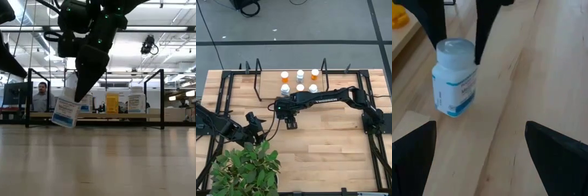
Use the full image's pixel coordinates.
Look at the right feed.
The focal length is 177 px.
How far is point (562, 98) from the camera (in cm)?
23.5
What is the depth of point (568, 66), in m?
0.262
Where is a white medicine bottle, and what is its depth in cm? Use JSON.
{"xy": [455, 76], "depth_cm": 18.0}
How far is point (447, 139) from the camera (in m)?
0.230
